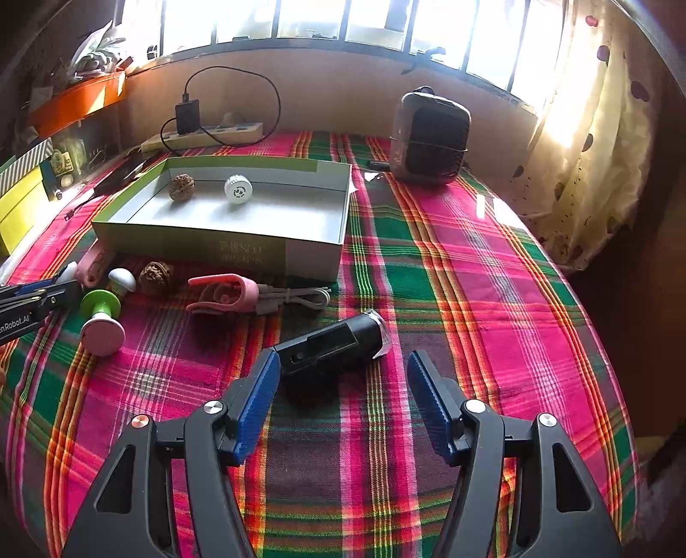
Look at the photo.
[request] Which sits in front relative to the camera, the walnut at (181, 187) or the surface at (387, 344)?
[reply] surface at (387, 344)
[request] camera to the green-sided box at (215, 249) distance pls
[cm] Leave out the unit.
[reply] 17.6
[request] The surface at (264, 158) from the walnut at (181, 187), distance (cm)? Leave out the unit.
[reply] 9.9
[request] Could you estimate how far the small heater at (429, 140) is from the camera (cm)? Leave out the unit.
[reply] 30.0
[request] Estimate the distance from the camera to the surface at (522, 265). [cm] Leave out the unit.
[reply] 25.3
